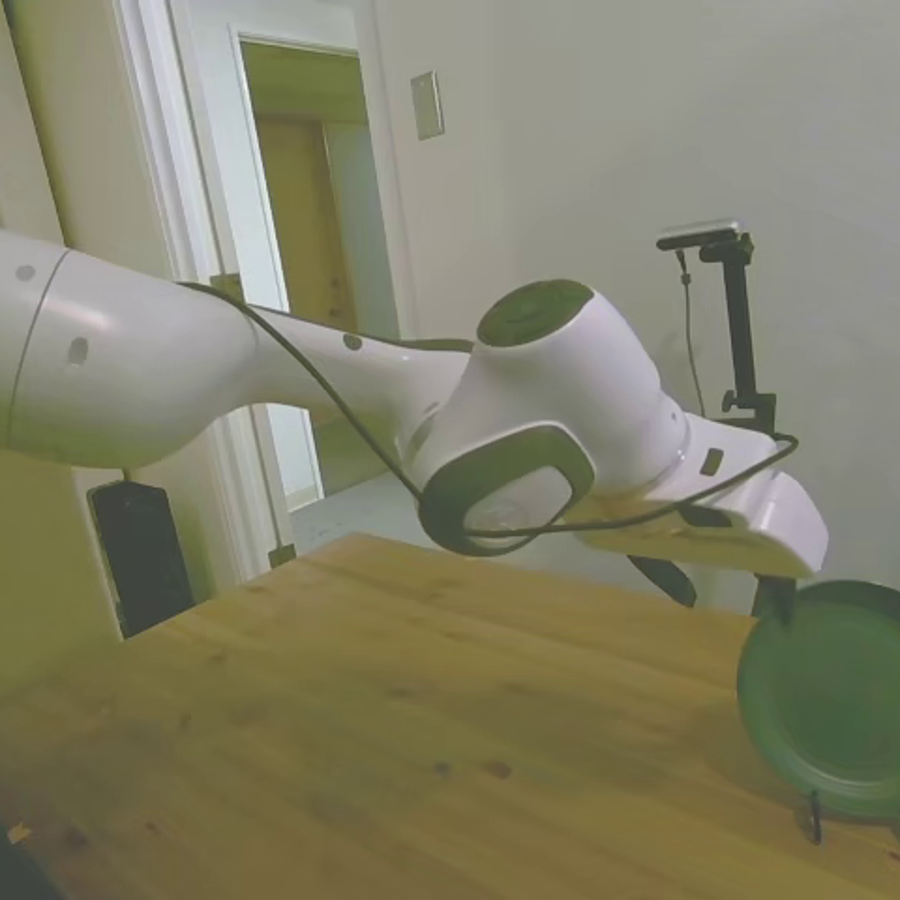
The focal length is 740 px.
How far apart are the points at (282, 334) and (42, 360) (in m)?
0.16
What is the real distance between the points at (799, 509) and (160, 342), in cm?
38.8
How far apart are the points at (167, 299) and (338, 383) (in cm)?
14.7
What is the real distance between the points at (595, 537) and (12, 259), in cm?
43.6
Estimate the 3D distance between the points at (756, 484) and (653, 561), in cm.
16.7
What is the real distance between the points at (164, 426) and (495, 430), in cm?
18.0
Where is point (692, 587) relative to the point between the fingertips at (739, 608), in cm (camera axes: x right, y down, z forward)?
-3.1, -1.2, 2.6
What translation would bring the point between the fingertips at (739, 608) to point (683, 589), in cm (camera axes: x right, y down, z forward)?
-4.2, -1.3, 1.6
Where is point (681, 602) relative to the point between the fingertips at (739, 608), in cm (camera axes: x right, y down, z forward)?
-4.2, -0.1, 2.0
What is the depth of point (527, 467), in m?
0.43
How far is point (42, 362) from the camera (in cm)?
34.0
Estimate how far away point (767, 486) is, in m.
0.46
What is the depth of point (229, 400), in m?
0.45
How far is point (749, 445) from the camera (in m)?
0.47
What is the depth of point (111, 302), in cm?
35.7
